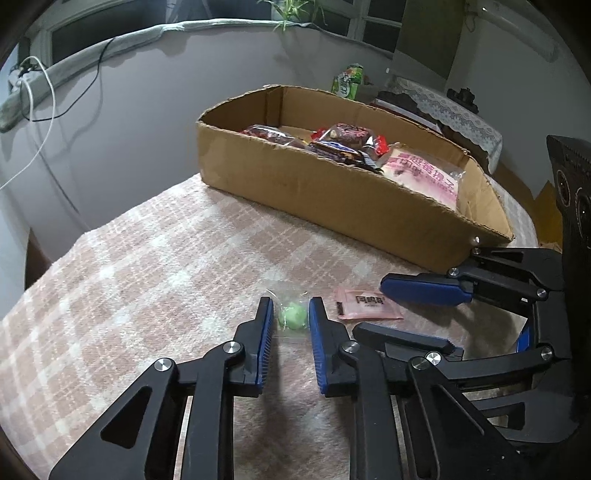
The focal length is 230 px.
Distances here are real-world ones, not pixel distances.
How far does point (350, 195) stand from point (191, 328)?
0.120m

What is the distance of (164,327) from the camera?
110mm

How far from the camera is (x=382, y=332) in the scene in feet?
0.328

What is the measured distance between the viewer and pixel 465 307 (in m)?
0.137

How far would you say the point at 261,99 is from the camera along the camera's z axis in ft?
0.709

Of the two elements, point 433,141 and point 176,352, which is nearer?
point 176,352

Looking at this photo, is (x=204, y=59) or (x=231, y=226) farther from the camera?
(x=204, y=59)

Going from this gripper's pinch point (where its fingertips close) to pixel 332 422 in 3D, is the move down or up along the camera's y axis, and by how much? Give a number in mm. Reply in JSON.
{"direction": "down", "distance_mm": 56}

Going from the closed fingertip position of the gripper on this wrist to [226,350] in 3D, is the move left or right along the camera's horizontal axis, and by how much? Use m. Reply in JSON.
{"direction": "left", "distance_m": 0.024}

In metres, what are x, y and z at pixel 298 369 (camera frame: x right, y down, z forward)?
(0.004, 0.066, 0.107)

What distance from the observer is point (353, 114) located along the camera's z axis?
0.235 metres

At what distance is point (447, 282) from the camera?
0.107 m

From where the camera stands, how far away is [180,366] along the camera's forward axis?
70mm

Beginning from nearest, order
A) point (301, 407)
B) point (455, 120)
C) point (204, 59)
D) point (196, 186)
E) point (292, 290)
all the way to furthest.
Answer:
point (301, 407) → point (292, 290) → point (196, 186) → point (204, 59) → point (455, 120)

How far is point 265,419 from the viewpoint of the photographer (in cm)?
8.8

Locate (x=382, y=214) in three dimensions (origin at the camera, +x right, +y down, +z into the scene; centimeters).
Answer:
(5.6, -1.9, 13.2)

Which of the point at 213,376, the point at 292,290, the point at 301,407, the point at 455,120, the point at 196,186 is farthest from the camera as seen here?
the point at 455,120

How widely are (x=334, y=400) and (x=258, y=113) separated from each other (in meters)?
0.268

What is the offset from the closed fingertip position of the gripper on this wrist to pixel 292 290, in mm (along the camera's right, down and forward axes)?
(1, -8, 6)

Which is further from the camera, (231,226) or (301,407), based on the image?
(231,226)

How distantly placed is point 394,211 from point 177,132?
0.569 m

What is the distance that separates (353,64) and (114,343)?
1060 mm

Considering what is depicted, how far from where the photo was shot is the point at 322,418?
0.297ft

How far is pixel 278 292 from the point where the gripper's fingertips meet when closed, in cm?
1.0

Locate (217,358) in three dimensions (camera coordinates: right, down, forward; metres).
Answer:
(-0.026, 0.040, 0.070)

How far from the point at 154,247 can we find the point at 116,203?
496 mm

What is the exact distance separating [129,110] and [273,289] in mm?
529
